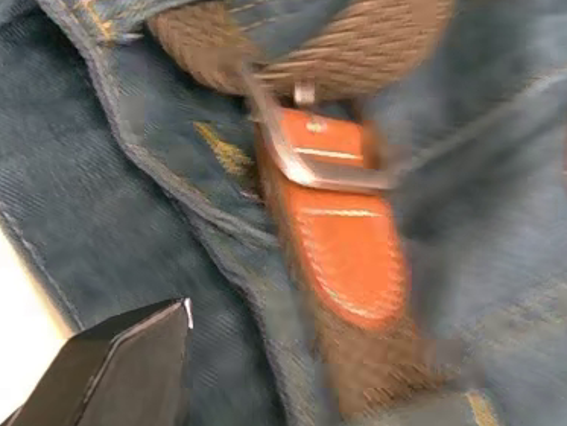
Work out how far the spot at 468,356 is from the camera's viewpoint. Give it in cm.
~15.8 centimetres

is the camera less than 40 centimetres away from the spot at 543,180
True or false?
true

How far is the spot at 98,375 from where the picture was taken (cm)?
~7.2 centimetres

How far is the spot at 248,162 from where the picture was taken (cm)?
~17.1 centimetres

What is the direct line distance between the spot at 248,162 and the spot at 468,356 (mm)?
~82 millimetres

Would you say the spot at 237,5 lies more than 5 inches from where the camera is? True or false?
true

